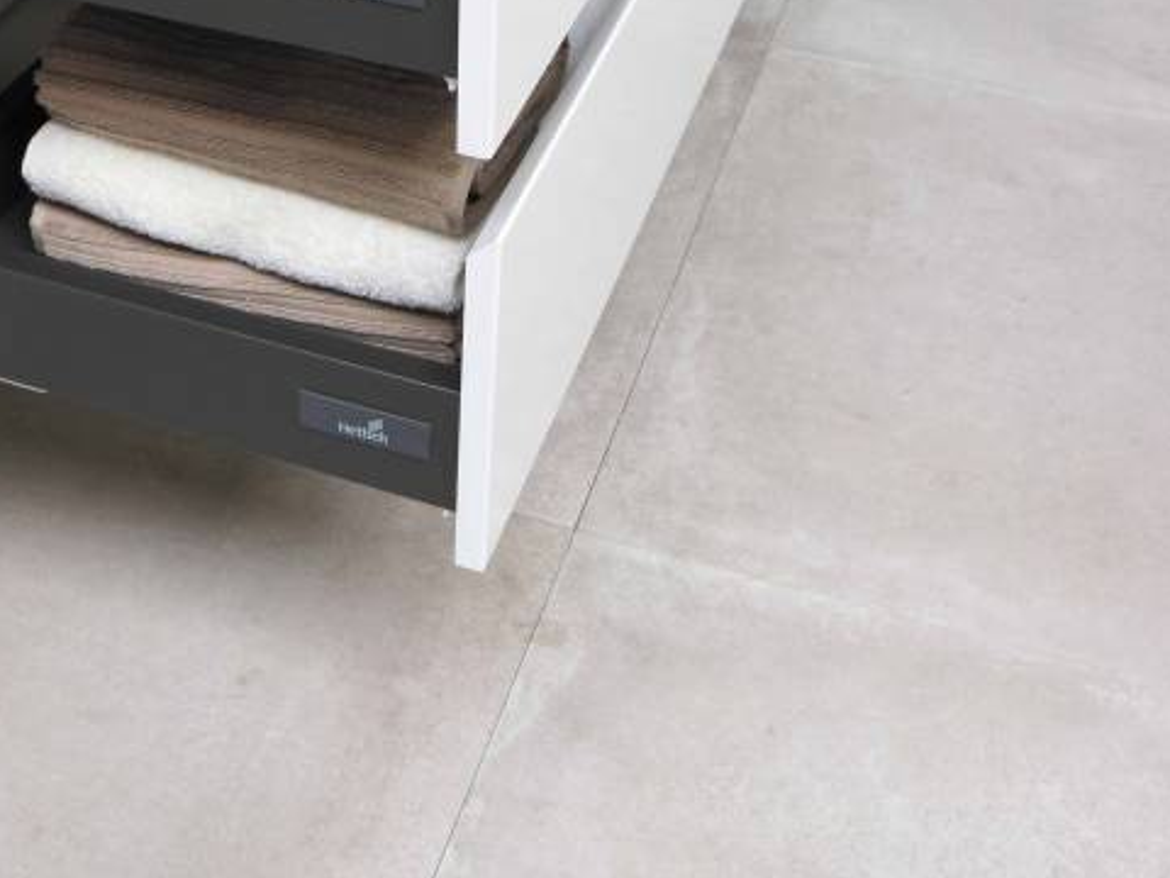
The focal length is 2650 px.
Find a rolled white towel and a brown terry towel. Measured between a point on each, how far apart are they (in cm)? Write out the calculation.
Rolled white towel: pixel (244, 218), depth: about 184.1 cm
Brown terry towel: pixel (281, 115), depth: about 185.6 cm
Offset across the image: about 7.5 cm
Depth offset = 185.6 - 184.1 = 1.5 cm
Total distance = sqrt(offset across the image^2 + depth offset^2) = sqrt(7.5^2 + 1.5^2) = 7.6 cm
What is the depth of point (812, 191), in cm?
264.8
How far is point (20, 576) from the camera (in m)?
2.112
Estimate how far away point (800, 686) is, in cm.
203.7
